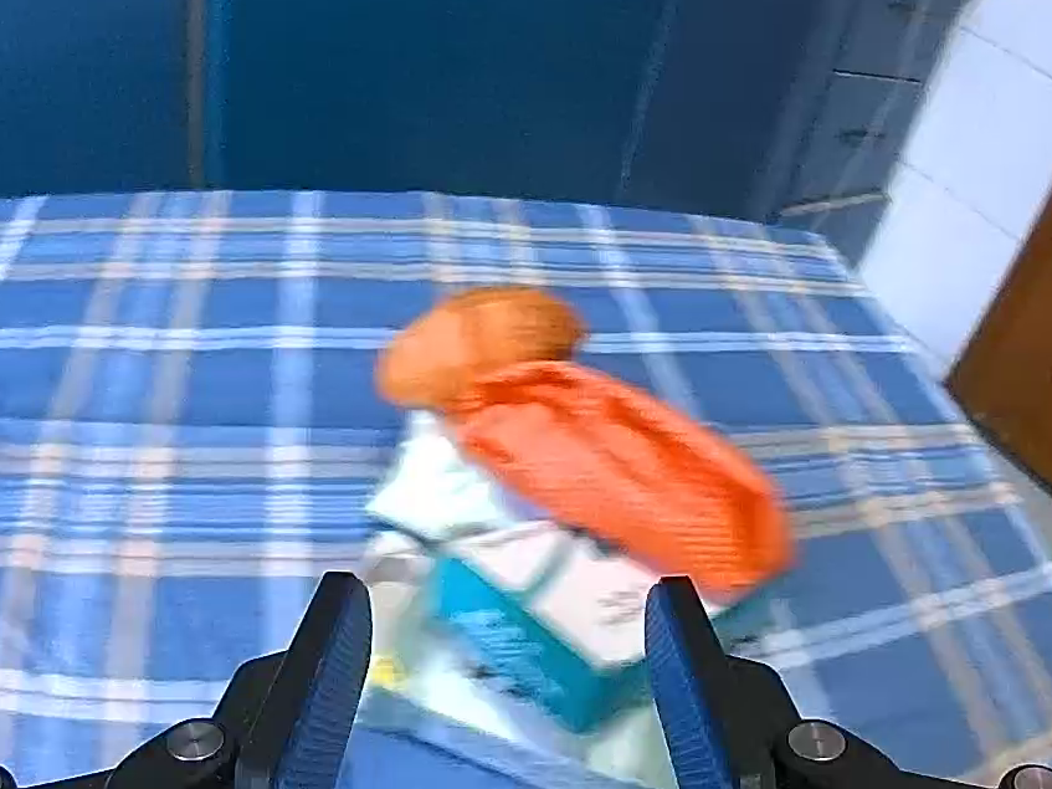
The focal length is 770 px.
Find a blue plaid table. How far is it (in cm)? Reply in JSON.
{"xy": [35, 490], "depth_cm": 21.9}
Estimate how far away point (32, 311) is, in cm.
28.1
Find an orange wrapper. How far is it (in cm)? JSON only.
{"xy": [619, 471], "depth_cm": 17.8}
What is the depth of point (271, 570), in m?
0.218
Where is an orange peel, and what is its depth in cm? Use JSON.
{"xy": [482, 341], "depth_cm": 21.9}
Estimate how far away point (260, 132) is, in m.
0.546
